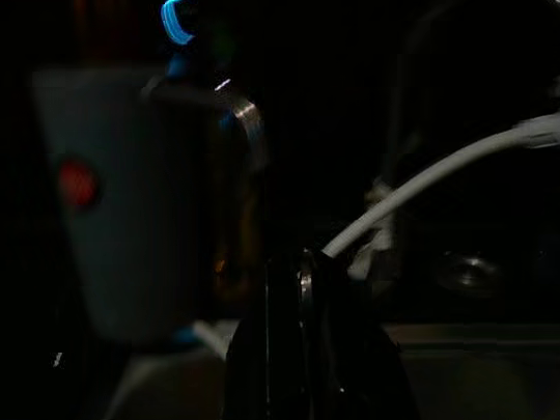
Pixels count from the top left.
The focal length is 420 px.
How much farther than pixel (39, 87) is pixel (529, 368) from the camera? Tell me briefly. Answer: 9.1 centimeters behind.
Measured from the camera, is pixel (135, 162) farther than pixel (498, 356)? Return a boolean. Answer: false
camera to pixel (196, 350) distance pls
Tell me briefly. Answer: 40.9 centimeters, roughly.
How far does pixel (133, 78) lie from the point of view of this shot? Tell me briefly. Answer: 29.5 centimeters or so.
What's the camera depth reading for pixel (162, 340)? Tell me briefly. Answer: The camera is 39.9 centimeters from pixel (162, 340).
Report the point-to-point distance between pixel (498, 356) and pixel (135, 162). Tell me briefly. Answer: Roughly 37.8 centimeters.
